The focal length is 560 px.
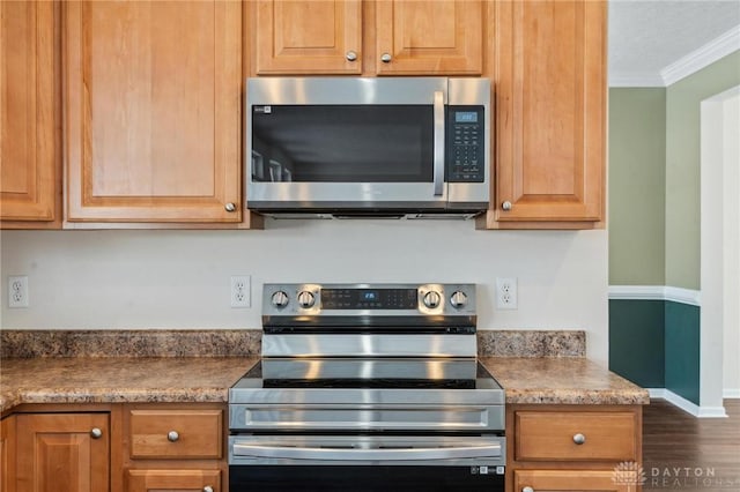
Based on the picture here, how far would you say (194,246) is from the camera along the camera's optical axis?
2117 mm

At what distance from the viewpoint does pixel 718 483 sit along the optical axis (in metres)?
2.90

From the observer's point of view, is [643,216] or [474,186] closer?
[474,186]

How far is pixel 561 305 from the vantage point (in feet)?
6.91

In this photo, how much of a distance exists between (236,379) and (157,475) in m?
0.33

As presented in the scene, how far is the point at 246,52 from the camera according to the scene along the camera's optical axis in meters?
1.82

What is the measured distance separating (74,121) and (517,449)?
1681 millimetres

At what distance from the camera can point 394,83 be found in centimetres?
177

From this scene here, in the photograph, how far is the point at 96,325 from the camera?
211cm

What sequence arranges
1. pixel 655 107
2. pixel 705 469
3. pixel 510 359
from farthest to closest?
pixel 655 107
pixel 705 469
pixel 510 359

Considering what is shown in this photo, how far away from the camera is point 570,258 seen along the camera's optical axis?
211 cm

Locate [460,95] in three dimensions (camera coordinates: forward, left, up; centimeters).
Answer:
(175, -28, 47)

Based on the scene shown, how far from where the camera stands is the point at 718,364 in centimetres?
396

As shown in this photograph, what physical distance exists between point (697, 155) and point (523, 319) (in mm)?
2821

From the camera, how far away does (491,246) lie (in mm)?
2111

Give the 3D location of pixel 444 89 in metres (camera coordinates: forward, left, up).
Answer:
(1.75, -0.23, 0.49)

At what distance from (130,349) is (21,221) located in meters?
0.59

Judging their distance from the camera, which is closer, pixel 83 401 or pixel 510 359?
pixel 83 401

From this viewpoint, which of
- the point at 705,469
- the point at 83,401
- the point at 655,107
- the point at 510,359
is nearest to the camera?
the point at 83,401

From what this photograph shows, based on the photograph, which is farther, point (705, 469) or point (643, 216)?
point (643, 216)

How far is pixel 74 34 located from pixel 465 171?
133 centimetres

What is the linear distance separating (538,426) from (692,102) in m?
3.52

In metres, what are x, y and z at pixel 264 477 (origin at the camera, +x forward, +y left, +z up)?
(1.54, 0.29, -0.63)
